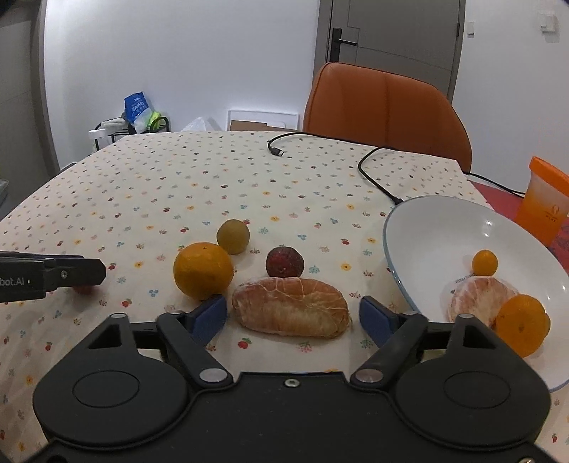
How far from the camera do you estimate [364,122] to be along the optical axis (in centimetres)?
54.6

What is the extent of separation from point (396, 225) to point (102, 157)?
46.0 cm

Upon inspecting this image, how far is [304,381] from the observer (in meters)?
0.056

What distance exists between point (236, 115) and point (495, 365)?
1.729m

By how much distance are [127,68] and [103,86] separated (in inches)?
11.83

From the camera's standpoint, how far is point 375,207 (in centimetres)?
27.0

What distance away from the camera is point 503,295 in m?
0.145

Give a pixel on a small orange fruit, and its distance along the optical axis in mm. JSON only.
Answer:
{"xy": [484, 263], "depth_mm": 176}

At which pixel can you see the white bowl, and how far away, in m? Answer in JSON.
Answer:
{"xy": [420, 228], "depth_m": 0.205}

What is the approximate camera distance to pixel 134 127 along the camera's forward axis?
4.729 feet

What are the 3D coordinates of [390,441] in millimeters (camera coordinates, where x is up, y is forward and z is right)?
(-38, 36, 18)

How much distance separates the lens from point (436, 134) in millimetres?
567

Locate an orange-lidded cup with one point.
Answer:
(546, 207)

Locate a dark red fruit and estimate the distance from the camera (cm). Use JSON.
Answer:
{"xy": [285, 263], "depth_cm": 17.1}

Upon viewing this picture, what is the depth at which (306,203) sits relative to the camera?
264mm

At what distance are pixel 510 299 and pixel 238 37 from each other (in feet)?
5.655

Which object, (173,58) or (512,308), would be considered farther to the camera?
(173,58)

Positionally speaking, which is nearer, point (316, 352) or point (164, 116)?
point (316, 352)

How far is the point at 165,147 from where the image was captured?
389 millimetres

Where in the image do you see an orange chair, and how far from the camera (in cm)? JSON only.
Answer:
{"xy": [384, 110], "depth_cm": 56.4}

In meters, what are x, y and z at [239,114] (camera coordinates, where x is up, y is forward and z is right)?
(0.756, 1.528, -0.330)

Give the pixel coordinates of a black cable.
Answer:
[360, 167]

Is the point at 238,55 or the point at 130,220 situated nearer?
the point at 130,220
